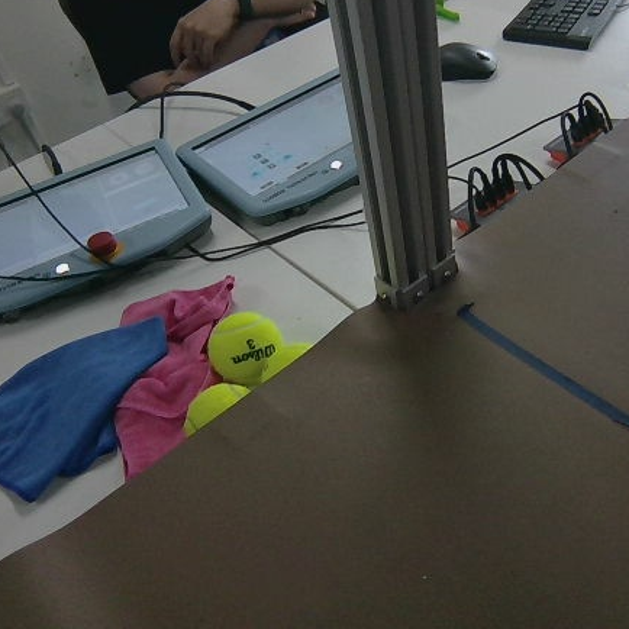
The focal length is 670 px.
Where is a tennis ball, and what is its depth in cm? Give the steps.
Position in the image: (245, 339)
Edge pixels: (222, 376), (261, 316)
Size in the image = √((261 − 222)² + (376 − 316)²) = 72 px
Actual size ≈ 6.2 cm
Distance from the camera = focal length × actual size ÷ size in the image = 670 × 6.2 ÷ 72 = 57.7 cm
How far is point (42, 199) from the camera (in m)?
0.823
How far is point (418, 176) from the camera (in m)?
0.475
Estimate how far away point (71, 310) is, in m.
0.708
